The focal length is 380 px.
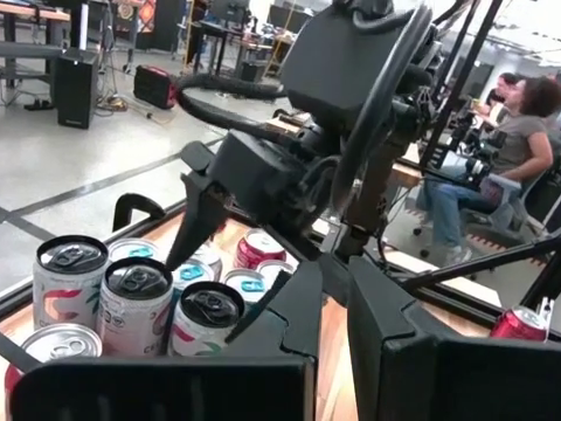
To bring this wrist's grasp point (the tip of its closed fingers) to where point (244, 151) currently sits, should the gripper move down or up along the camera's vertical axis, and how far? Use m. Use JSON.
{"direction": "up", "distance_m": 0.056}

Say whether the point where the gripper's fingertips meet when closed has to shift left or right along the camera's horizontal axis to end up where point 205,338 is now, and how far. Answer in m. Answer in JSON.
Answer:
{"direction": "left", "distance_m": 0.024}

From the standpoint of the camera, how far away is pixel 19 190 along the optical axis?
2260 millimetres

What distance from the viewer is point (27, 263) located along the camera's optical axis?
1.742 meters

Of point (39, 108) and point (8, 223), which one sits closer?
point (8, 223)

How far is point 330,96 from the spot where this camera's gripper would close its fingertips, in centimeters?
12.7

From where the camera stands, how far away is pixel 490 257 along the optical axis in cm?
71.4

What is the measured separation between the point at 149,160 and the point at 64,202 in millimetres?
959

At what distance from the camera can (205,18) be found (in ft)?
17.788

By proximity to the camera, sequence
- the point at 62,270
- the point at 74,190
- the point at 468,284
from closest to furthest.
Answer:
the point at 62,270 → the point at 468,284 → the point at 74,190

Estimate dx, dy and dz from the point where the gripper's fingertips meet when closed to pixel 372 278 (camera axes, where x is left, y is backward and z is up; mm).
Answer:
(-10, 19, 4)

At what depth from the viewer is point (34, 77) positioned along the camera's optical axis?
3598 millimetres

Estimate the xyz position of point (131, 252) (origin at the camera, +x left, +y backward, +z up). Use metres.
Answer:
(0.147, -0.375, -0.041)

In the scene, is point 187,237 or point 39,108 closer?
point 187,237

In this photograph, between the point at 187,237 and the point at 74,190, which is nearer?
the point at 187,237

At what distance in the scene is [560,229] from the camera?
0.675m

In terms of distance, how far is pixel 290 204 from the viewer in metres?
0.239

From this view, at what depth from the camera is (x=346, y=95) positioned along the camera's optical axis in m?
0.203

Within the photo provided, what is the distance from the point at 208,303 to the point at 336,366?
332 mm

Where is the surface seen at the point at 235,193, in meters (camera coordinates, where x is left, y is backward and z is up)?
(0.028, -0.238, 0.011)

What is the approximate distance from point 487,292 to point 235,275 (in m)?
0.715

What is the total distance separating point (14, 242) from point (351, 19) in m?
2.129

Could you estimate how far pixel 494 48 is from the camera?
179.92 inches

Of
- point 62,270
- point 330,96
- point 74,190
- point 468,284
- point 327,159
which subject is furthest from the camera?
point 74,190

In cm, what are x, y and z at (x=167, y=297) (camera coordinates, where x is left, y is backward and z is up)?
(9.3, -31.4, -7.2)

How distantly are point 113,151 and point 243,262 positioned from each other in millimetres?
2980

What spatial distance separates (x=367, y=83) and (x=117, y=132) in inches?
147.51
